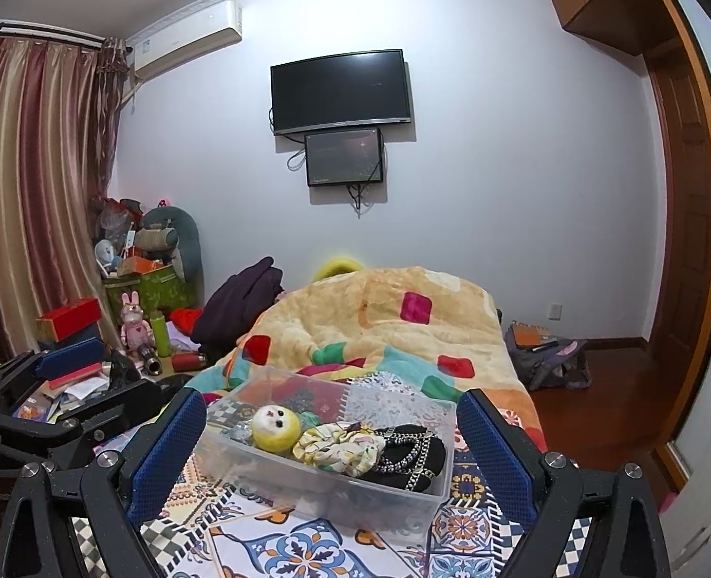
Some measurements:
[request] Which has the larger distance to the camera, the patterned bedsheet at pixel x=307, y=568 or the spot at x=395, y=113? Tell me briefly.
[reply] Probably the spot at x=395, y=113.
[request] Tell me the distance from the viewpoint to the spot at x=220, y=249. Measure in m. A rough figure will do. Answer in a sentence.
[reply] It's about 1.8 metres away.
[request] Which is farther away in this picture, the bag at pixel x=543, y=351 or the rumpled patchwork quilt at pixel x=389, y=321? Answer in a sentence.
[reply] That's the bag.
